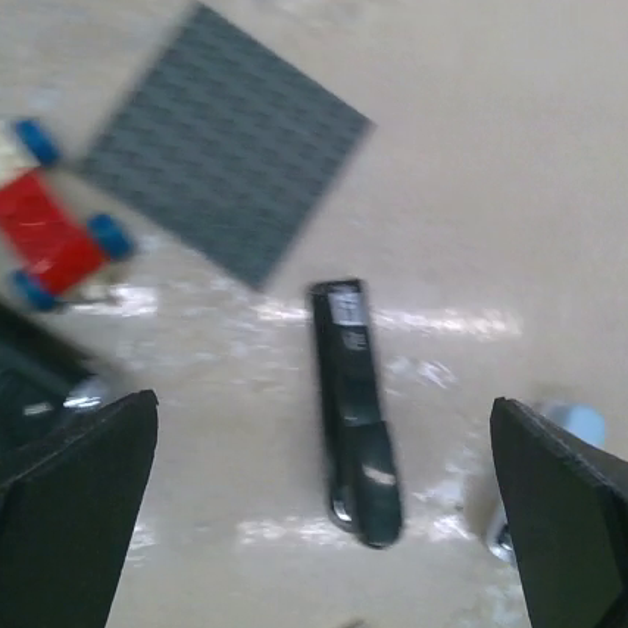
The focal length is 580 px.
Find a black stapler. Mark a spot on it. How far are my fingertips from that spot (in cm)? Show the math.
Where the fingertips would meet: pixel (323, 408), depth: about 14.8 cm
Black stapler: pixel (353, 406), depth: about 30.3 cm
Ahead = object depth - fingertip depth = 30.3 - 14.8 = 15.5 cm
Right of the fingertips: about 0.7 cm
Down from the fingertips: about 2.5 cm
Straight-line distance = sqrt(ahead^2 + right^2 + down^2) = sqrt(15.5^2 + 0.7^2 + 2.5^2) = 15.7 cm
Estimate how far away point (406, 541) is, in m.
0.354
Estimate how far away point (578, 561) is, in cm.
9.2
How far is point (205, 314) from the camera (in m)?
0.337
